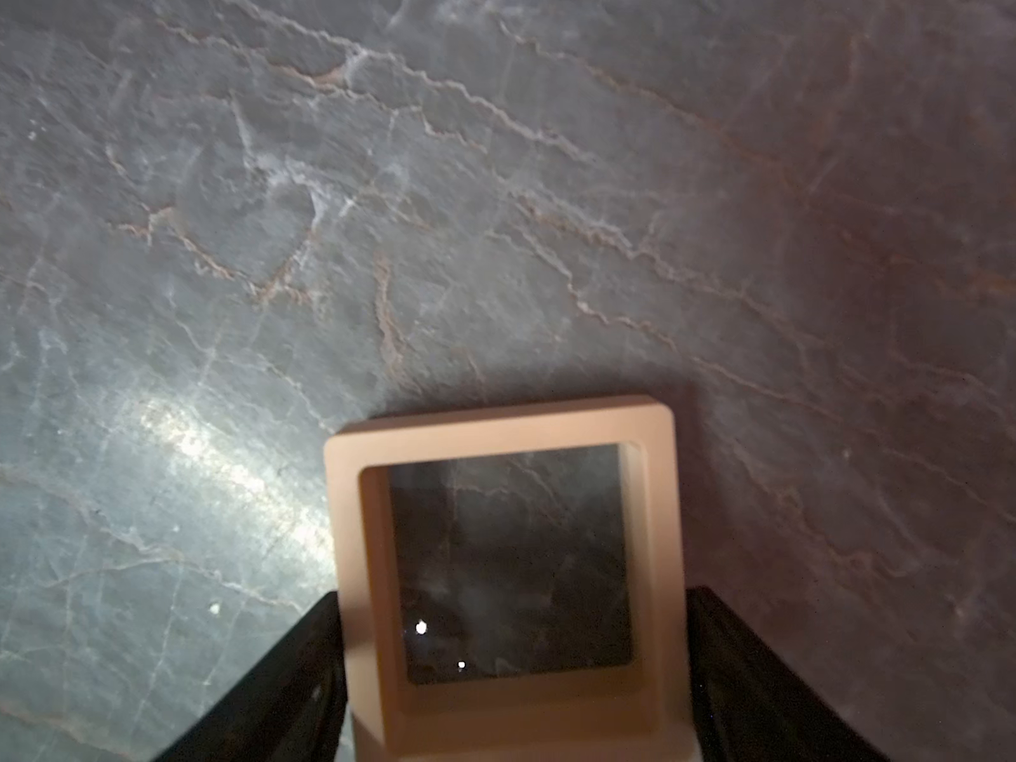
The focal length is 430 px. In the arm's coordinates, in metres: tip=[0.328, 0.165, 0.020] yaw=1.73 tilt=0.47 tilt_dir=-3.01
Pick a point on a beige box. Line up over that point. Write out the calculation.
Beige box: at (614, 712)
Going straight down, the gripper lands at: (513, 594)
Gap right in the image ~ 0.022 m
Gap up in the image ~ -0.018 m
Image right, in the arm's axes = (cos(yaw), sin(yaw)) = (cos(1.73), sin(1.73)) = (-0.159, 0.987)
Image up, in the arm's axes = (-sin(yaw), cos(yaw)) = (-0.987, -0.159)
Move = gap right * image right + gap up * image up = 0.022 * (-0.159, 0.987) + (-0.018) * (-0.987, -0.159) = (0.014, 0.025) m
New position = tip + move = (0.328, 0.165) + (0.014, 0.025) = (0.342, 0.190) m
Distance to move = sqrt(0.014**2 + 0.025**2) = 0.029 m
Lined up already (within 0.02 m)? 0.029 >= 0.02, so no
